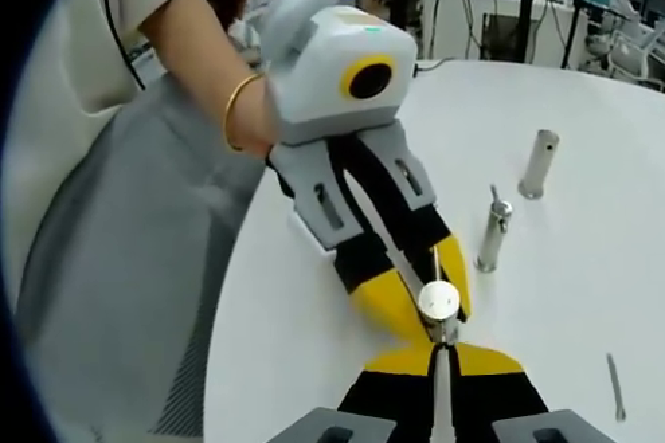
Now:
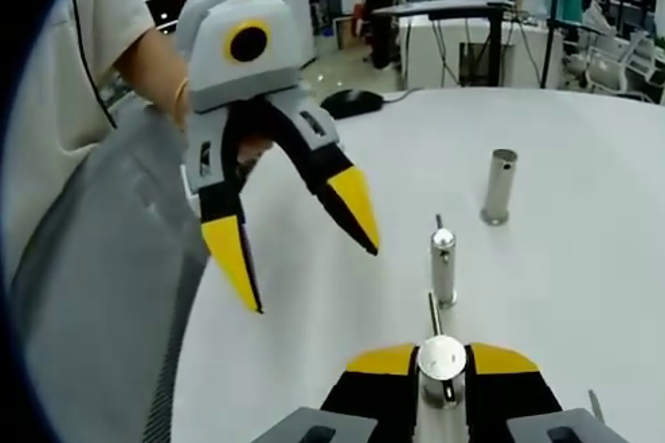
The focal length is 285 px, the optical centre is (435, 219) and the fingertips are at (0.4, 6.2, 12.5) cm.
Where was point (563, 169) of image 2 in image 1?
[594, 154]
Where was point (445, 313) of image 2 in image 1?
[484, 276]
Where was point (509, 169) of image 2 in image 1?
[550, 150]
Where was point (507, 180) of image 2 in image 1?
[547, 159]
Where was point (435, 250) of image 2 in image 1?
[494, 218]
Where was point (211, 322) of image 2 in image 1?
[244, 292]
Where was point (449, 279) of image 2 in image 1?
[496, 246]
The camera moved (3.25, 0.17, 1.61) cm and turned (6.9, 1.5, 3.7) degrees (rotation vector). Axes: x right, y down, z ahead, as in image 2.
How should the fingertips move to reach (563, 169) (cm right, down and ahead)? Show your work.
Match in image 1: (594, 154)
Lens distortion: too large to triangulate
Depth: about 31.0 cm
Right of the camera: about 15.2 cm
Down from the camera: about -5.9 cm
From the fingertips = (right, down, depth) - fingertips = (15.2, -5.9, 31.0) - (0.4, 6.2, 12.5) = (14.8, -12.1, 18.5) cm
Between the fingers? no
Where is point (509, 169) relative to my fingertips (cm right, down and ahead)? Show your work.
Match in image 1: (550, 150)
Lens distortion: too large to triangulate
Depth: about 20.8 cm
Right of the camera: about 5.6 cm
Down from the camera: about -3.8 cm
From the fingertips = (right, down, depth) - fingertips = (5.6, -3.8, 20.8) - (0.4, 6.2, 12.5) = (5.2, -10.0, 8.3) cm
Between the fingers? no
